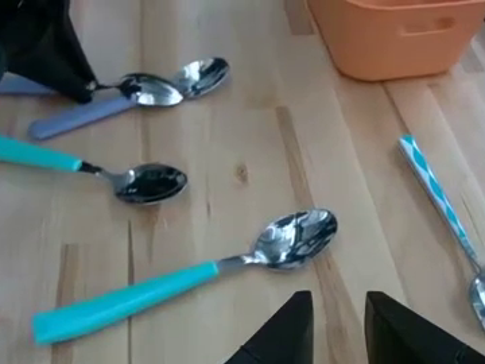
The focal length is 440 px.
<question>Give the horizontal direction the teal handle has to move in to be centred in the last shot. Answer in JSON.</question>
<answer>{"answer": "right"}</answer>
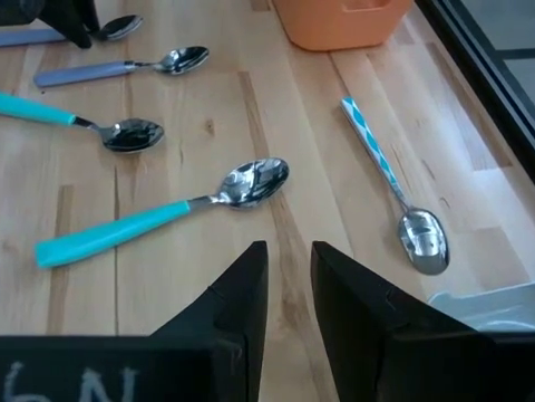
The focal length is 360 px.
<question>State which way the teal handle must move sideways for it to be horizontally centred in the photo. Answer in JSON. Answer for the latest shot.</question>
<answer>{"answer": "right"}</answer>
